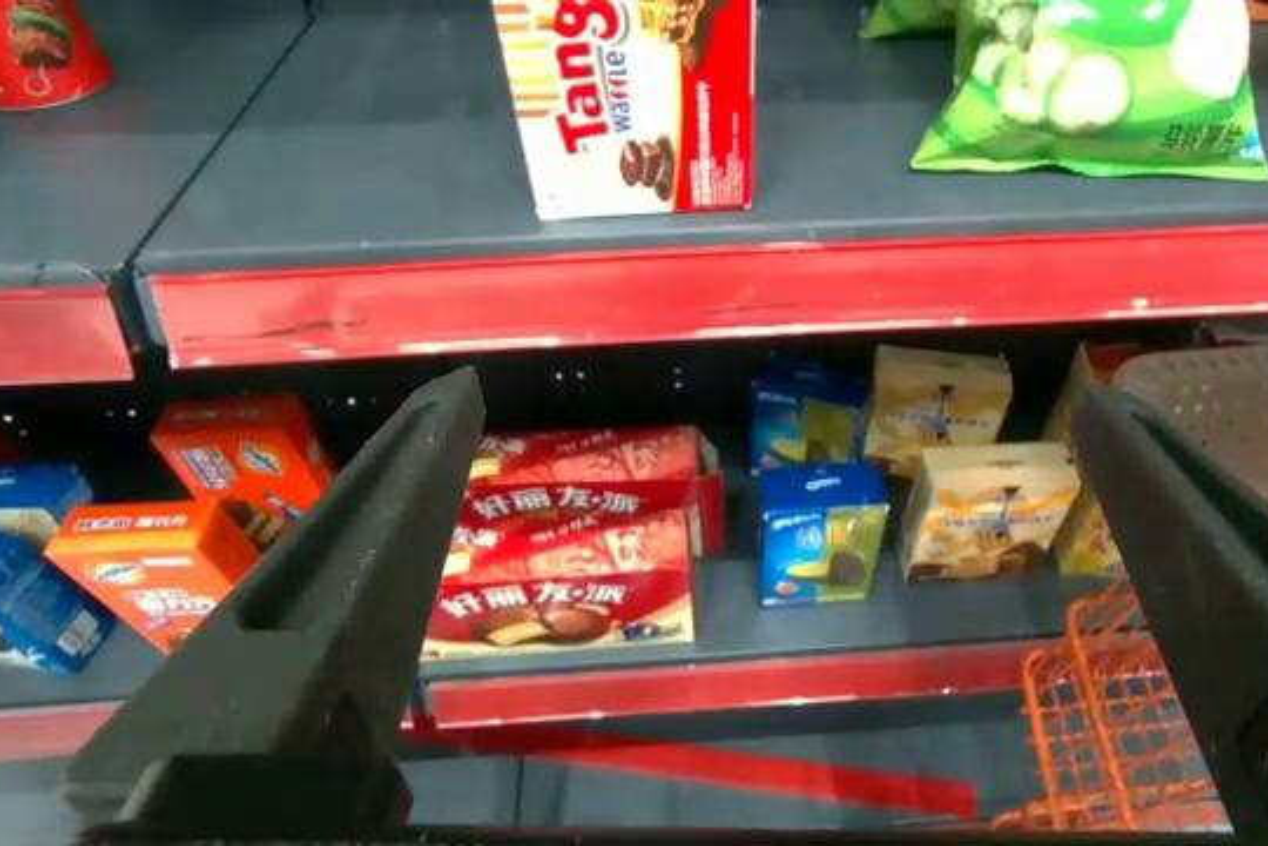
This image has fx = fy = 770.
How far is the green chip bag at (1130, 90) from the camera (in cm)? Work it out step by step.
True size ≈ 12.9 cm
Edges: (956, 90), (1250, 90)
Size in pixels = 1250 − 956 = 294 px
Depth = focal length × true size ÷ size in pixels = 770 × 12.9 ÷ 294 = 33.8 cm
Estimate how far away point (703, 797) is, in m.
0.837
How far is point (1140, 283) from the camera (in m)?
0.330
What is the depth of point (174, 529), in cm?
49.5
